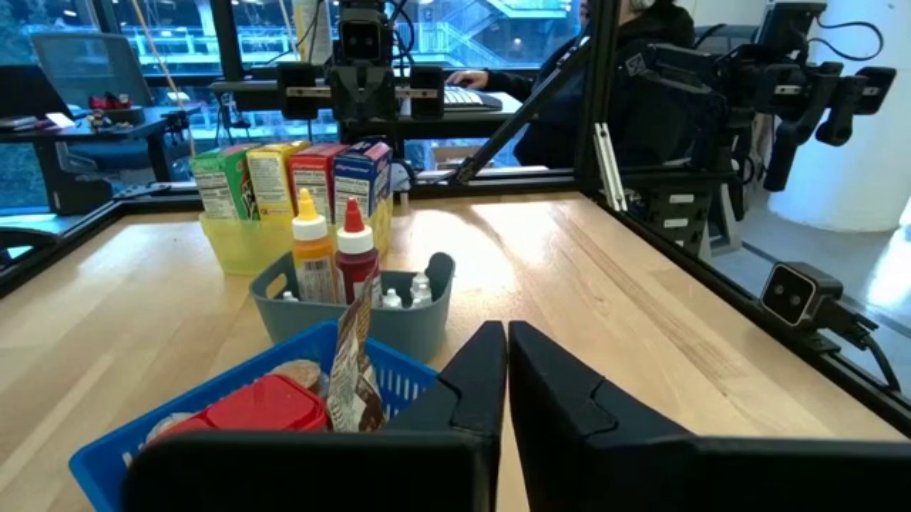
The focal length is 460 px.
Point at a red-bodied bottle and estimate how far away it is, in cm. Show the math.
Position in the image: (359, 255)
Edges: (336, 254), (378, 251)
Apparent size = √((378 - 336)² + (254 - 251)²) = 42 px
Real size ≈ 3.1 cm
Distance from the camera = focal length × real size / apparent size = 460 × 3.1 / 42 = 34.0 cm
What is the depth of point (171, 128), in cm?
204.0
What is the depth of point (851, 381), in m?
0.341
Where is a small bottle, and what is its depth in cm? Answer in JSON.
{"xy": [315, 263], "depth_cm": 38.4}
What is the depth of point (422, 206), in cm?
72.0
